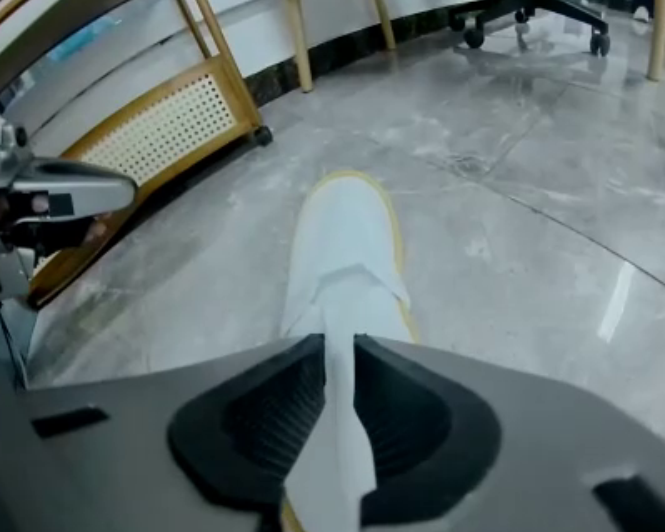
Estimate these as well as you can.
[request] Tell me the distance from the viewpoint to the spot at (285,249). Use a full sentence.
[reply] Seen from the camera, the spot at (285,249) lies at a depth of 28.0 cm.
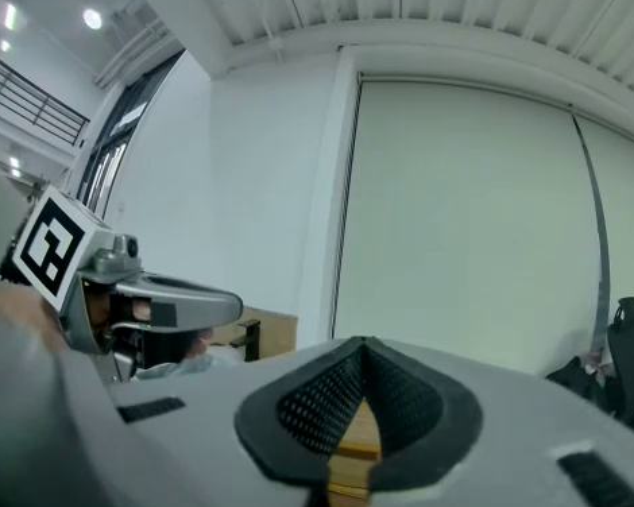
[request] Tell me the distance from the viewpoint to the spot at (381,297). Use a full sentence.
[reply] Seen from the camera, the spot at (381,297) lies at a depth of 97.5 cm.
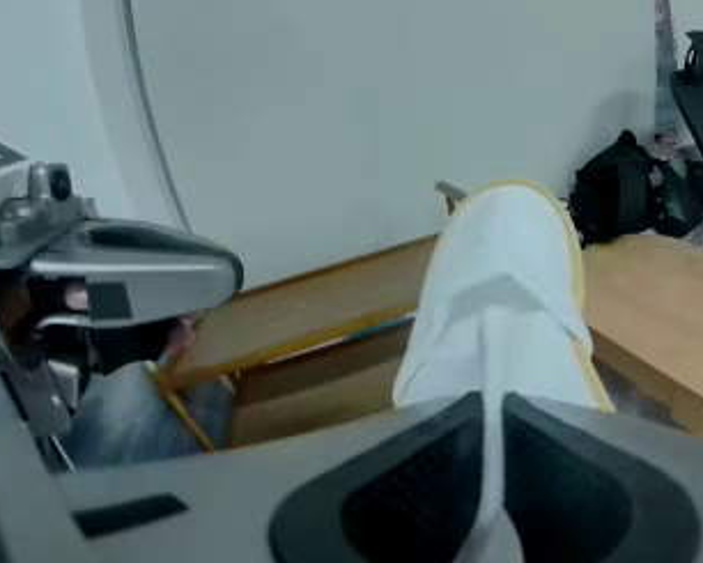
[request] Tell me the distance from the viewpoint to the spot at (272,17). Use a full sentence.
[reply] Seen from the camera, the spot at (272,17) lies at a depth of 78.7 cm.
